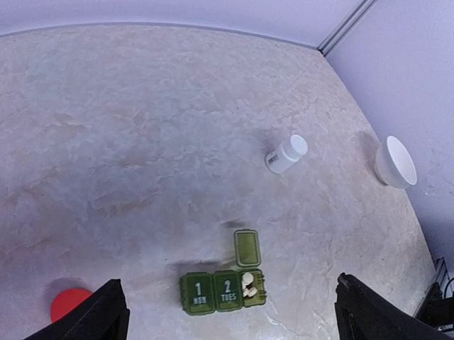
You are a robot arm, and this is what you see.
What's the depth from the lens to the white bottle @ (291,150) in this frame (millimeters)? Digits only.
310
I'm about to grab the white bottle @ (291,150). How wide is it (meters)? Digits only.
0.031
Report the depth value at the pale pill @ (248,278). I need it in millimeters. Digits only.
241
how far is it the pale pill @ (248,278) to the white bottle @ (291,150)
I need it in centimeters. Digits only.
16.3
